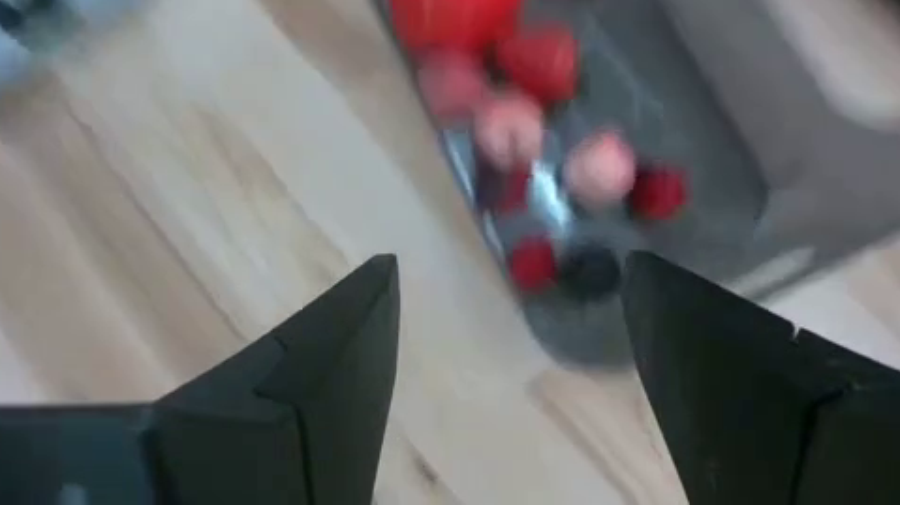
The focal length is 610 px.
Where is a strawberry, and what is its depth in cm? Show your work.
Pixel: (538, 53)
Edges: (496, 64), (577, 64)
Size in the image = 577 - 496 = 81 px
Actual size: about 3.3 cm
Depth = focal length * actual size / size in the image = 610 * 3.3 / 81 = 24.9 cm
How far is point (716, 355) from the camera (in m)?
0.074
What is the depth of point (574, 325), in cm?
26.1
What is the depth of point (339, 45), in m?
0.287
